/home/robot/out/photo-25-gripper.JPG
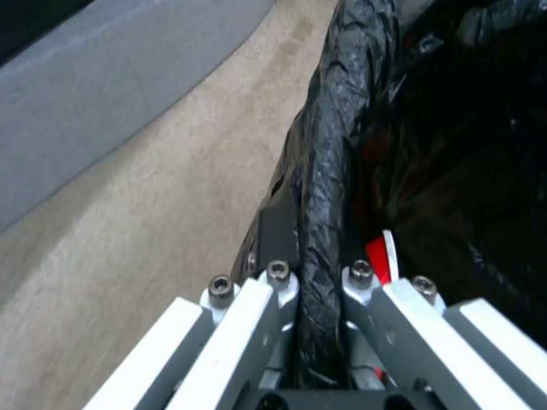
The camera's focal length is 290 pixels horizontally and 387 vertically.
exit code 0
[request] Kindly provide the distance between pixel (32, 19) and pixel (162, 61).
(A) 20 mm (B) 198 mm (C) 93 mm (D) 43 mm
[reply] B
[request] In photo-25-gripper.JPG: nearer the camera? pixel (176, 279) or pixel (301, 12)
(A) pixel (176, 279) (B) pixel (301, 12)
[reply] A
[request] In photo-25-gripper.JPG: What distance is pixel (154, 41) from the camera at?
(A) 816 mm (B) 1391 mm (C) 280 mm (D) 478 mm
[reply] D
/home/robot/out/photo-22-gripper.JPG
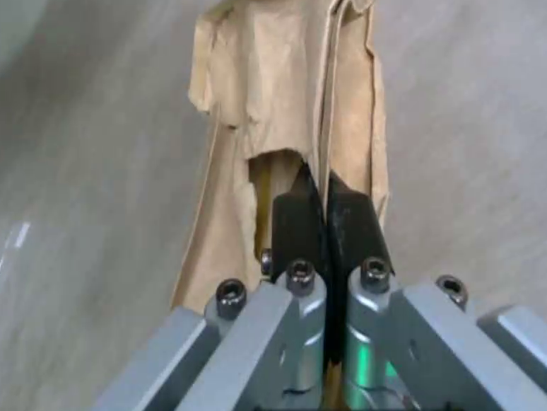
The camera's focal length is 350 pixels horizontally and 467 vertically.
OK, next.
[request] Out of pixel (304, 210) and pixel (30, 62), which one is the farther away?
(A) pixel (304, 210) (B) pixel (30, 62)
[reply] B
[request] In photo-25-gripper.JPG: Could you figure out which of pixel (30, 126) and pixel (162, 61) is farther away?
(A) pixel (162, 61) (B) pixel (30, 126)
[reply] A
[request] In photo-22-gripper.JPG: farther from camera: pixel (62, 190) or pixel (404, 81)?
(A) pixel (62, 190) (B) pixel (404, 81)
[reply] B
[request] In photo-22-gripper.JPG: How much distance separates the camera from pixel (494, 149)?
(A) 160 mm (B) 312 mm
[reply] B
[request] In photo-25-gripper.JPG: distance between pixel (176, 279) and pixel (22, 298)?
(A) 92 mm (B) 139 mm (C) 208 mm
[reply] C
